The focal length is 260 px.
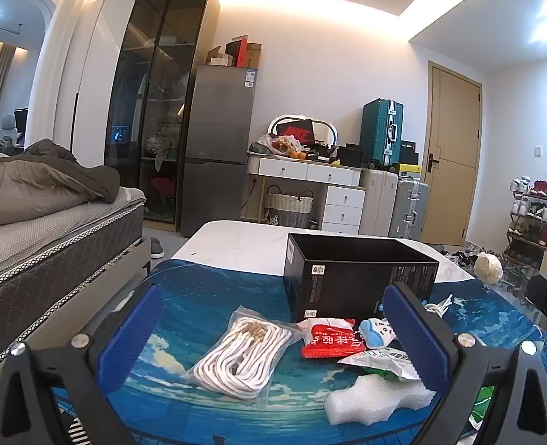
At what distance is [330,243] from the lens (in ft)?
1.126

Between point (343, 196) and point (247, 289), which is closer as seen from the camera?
point (247, 289)

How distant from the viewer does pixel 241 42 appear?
1.867 meters

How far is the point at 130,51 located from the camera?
5.562 feet

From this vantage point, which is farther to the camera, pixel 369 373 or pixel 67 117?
pixel 67 117

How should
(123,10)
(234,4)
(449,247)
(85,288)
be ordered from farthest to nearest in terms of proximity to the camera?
(449,247)
(234,4)
(123,10)
(85,288)

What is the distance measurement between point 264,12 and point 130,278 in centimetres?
255.0

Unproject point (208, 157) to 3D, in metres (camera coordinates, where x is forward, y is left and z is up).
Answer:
(1.872, 0.483, 0.476)

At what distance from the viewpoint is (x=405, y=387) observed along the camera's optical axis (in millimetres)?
147

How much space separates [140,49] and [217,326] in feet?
7.939

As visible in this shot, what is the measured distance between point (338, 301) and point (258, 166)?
5.900 feet

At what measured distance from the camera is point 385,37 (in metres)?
2.054

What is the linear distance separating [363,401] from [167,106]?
7.223 ft

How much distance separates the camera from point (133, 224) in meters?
1.095

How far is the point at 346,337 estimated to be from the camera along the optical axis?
0.693 feet

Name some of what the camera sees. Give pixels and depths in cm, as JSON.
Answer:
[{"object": "red packet", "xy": [325, 340], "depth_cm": 20.7}]

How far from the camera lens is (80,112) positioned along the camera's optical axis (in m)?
1.767

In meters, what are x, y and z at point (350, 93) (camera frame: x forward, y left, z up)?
(2.220, -0.743, 1.224)
